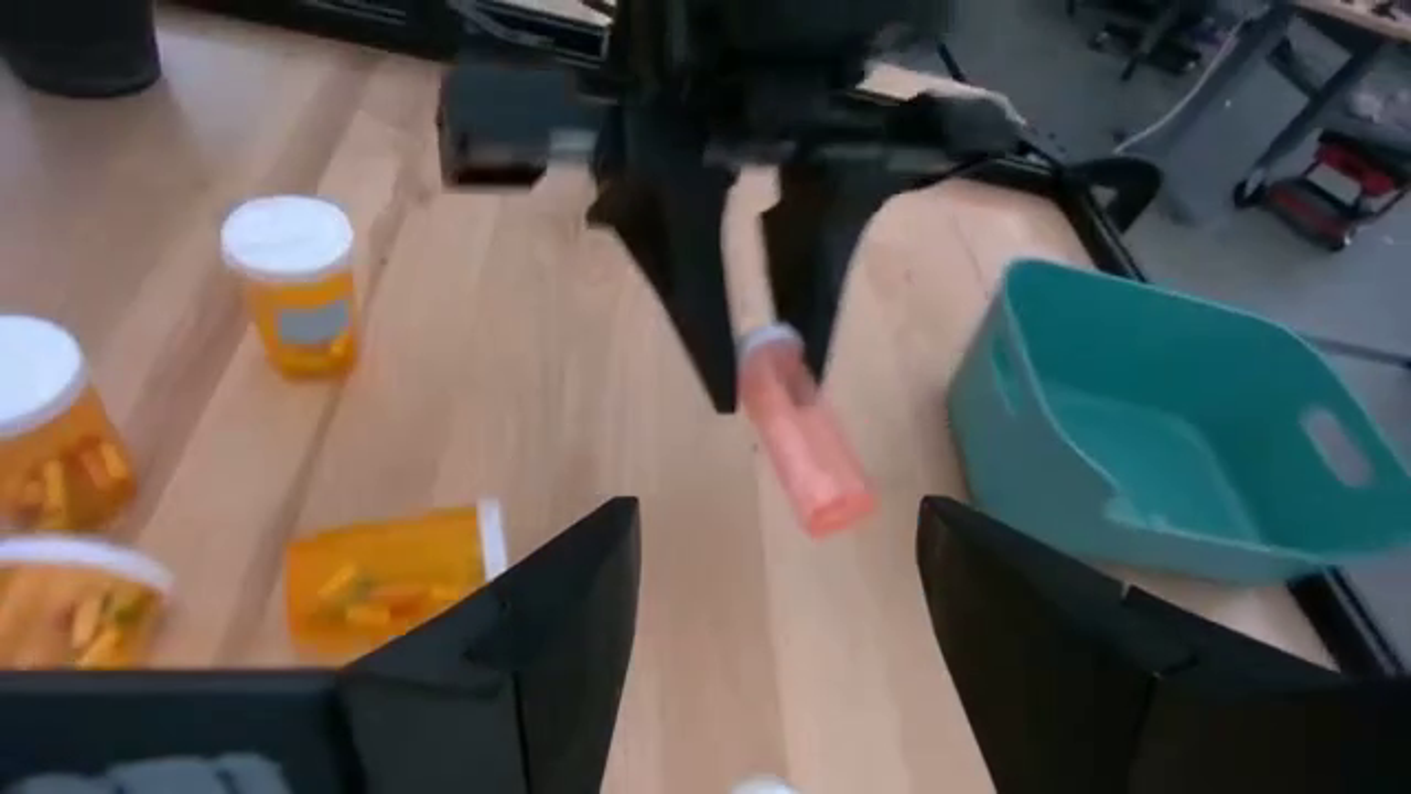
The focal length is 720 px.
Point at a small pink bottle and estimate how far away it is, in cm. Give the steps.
Position in the image: (801, 433)
Edges: (753, 331), (844, 527)
Apparent span = √((844 − 753)² + (527 − 331)²) = 216 px
Physical span ≈ 6.7 cm
Distance from the camera = focal length × physical span / apparent span = 720 × 6.7 / 216 = 22.3 cm
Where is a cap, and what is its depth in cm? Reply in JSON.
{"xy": [287, 232], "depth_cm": 27.0}
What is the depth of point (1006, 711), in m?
0.081
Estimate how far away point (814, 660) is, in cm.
28.6
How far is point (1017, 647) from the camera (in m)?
0.078
